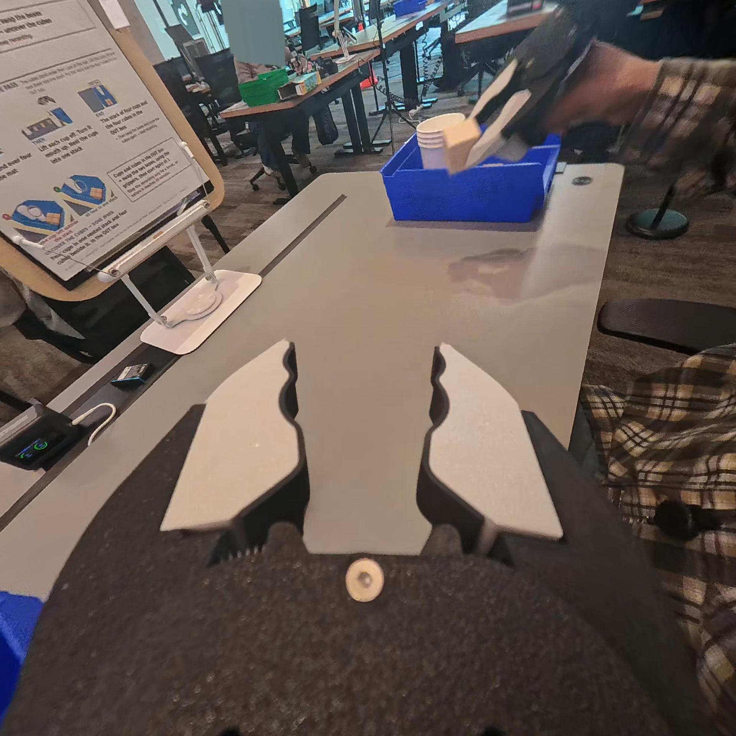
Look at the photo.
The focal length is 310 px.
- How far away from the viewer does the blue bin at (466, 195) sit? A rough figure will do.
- It's roughly 55 centimetres from the lens.
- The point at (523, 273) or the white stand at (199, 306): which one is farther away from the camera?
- The white stand at (199, 306) is the farther one.
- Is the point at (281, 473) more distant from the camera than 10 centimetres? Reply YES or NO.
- NO.
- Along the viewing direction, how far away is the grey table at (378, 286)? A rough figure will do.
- Somewhere near 54 centimetres.
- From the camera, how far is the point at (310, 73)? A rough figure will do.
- Looks like 213 centimetres.
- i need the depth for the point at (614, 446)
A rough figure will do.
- Looks like 40 centimetres.
